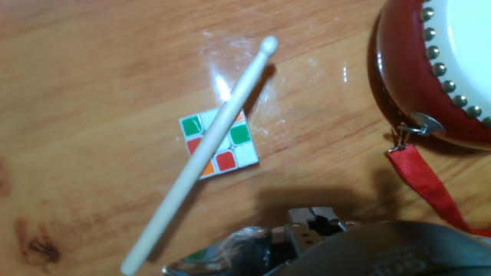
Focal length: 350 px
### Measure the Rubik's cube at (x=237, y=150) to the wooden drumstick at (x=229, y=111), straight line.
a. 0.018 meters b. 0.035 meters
b.

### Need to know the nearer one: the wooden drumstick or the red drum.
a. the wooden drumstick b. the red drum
b.

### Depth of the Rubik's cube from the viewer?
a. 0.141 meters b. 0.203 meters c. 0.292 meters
c.

